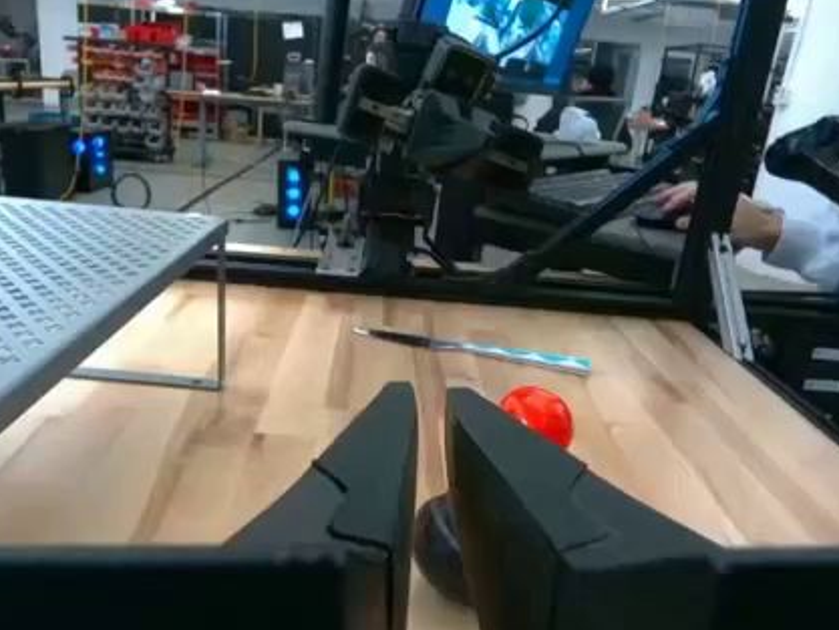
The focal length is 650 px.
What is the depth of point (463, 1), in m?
0.549
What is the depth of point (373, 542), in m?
0.058
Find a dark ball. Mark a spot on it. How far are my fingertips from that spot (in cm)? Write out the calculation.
Where the fingertips would meet: at (432, 412), depth ≈ 11.0 cm
Dark ball: at (439, 562), depth ≈ 28.6 cm
Ahead = object depth − fingertip depth = 28.6 − 11.0 = 17.6 cm
Right of the fingertips ≈ 2.0 cm
Down from the fingertips ≈ 9.7 cm
Distance = √(ahead² + right² + down²) = √(17.6² + 2.0² + 9.7²) = 20.2 cm
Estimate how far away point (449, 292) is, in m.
0.608
